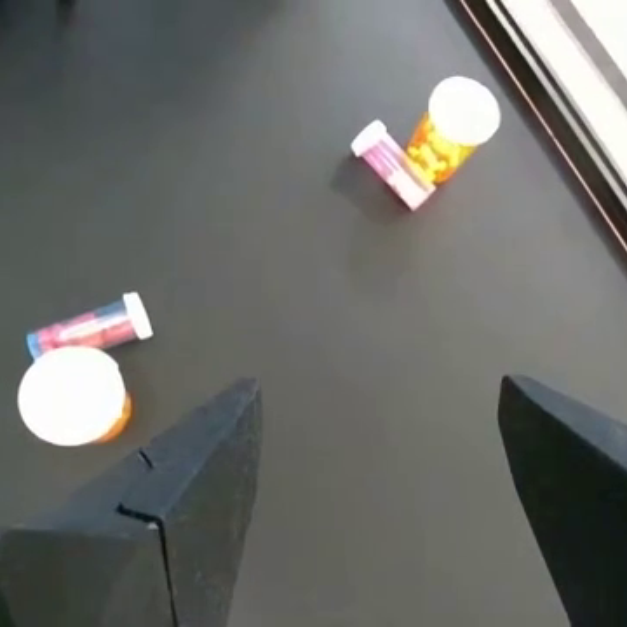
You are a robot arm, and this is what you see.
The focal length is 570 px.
Prompt: With respect to the gripper, is the white cap at pixel (x=72, y=385) located on the left or on the right?
Response: Left

Prompt: I want to know how far the white cap at pixel (x=72, y=385) is from the camera. A rough figure will do.
Response: About 10 in

